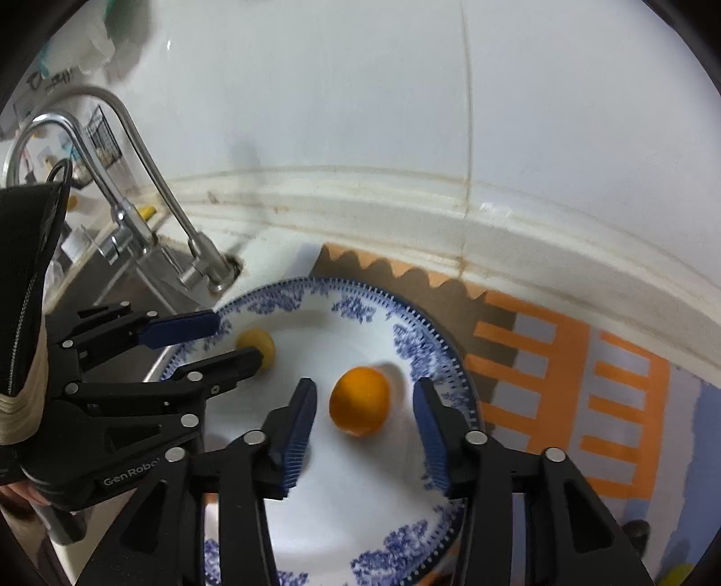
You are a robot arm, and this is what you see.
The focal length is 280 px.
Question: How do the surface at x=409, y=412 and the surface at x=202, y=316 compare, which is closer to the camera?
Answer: surface at x=409, y=412

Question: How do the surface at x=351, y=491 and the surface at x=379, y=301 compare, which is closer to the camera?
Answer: surface at x=351, y=491

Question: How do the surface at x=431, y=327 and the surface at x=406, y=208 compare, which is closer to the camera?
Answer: surface at x=431, y=327

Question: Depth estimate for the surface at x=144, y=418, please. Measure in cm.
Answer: 7.4

